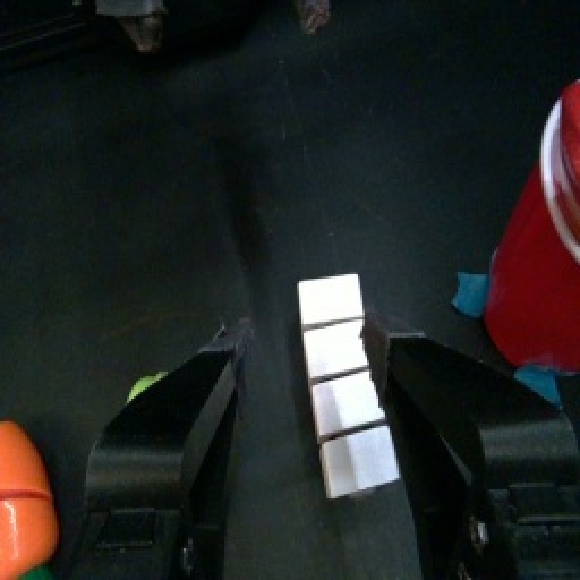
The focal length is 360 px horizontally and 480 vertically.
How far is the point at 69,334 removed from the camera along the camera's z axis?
0.798 ft

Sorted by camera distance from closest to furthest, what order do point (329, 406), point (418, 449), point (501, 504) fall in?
point (501, 504)
point (418, 449)
point (329, 406)

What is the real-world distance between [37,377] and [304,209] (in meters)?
0.203

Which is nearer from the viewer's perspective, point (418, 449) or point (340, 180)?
point (418, 449)

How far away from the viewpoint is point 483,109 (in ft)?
0.979

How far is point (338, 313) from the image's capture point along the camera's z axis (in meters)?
0.204

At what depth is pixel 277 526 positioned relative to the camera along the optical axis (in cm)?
19.8

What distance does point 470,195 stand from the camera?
0.269 meters

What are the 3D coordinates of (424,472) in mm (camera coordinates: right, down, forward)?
(40, 41, 106)

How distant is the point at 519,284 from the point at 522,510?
5.38 inches

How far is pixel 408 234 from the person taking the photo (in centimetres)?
25.9

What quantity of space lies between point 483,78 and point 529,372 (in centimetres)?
20.3

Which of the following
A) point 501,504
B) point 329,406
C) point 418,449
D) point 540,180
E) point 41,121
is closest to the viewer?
point 501,504

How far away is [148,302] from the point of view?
24.9 centimetres

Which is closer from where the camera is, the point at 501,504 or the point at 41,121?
the point at 501,504

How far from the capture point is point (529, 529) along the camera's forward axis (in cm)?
6.5

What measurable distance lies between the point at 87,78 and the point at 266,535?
339 millimetres

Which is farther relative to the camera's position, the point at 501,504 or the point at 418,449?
the point at 418,449

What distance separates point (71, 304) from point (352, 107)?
25.0 centimetres

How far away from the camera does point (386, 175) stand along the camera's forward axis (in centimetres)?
27.9

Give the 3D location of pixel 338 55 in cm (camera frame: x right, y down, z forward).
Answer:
(4.4, -16.3, 33.0)

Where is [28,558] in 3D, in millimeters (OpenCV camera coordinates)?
(-134, 103, 179)

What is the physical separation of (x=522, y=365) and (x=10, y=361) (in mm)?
332
